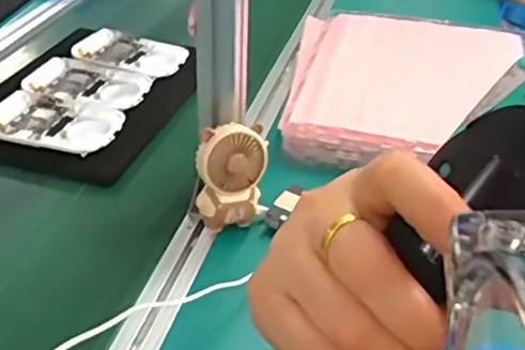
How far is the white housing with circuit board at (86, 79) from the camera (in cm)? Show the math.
Edges: (27, 75), (143, 100)
Real size: about 15.8 cm
Size in pixels = sqrt((143 - 27)^2 + (100 - 75)^2) = 119 px
Focal length: about 660 px
Depth = focal length * real size / size in pixels = 660 * 15.8 / 119 = 87.6 cm
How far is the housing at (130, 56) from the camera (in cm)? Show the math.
Edges: (78, 41), (181, 66)
Real size: about 15.3 cm
Size in pixels = sqrt((181 - 78)^2 + (66 - 41)^2) = 106 px
Depth = focal length * real size / size in pixels = 660 * 15.3 / 106 = 95.3 cm
